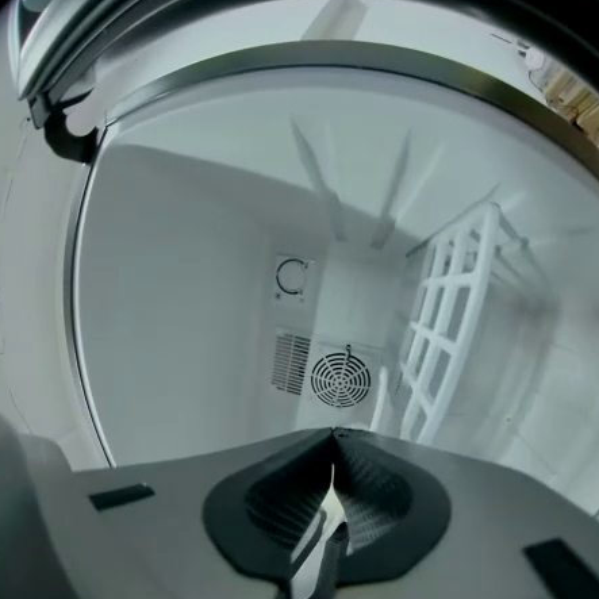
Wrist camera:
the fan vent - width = 0.08 m
